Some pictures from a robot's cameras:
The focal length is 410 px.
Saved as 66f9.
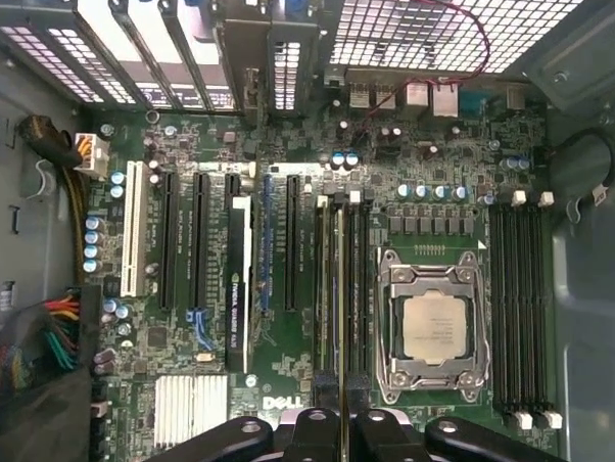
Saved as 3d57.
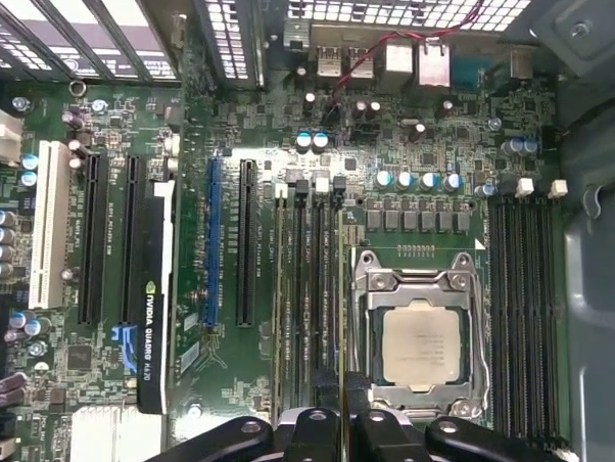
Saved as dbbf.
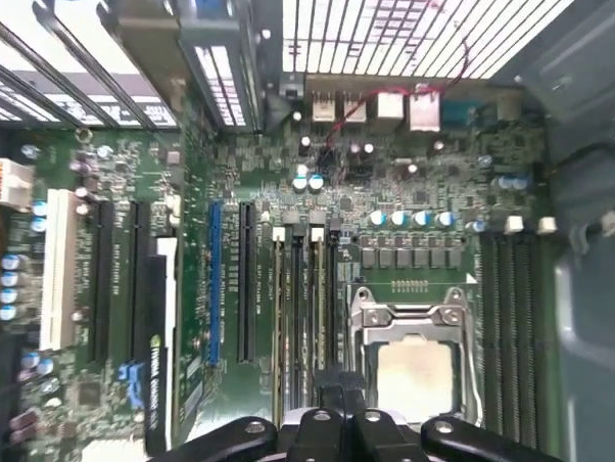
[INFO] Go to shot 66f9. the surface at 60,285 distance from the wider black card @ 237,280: 0.125 m
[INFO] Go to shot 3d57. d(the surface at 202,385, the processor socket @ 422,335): 0.122 m
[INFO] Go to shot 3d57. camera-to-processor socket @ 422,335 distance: 0.220 m
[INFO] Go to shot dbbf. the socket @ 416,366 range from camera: 0.229 m
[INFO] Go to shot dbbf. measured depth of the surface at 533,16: 0.159 m
